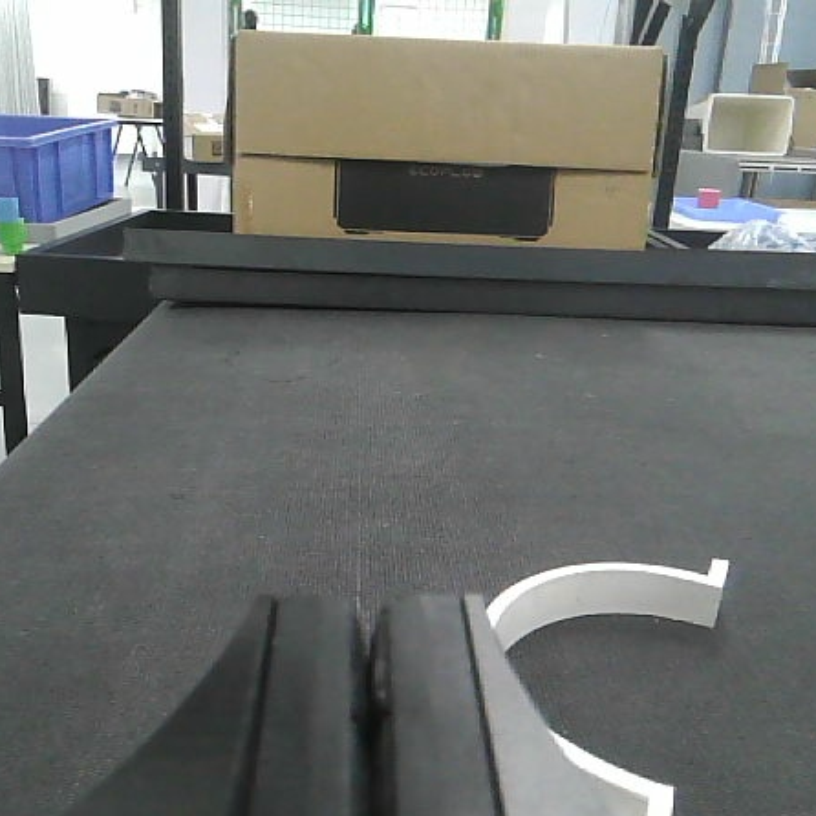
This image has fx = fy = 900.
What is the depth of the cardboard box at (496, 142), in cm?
99.8
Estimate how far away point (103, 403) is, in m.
0.71
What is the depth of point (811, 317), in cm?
102.5
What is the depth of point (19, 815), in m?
0.30
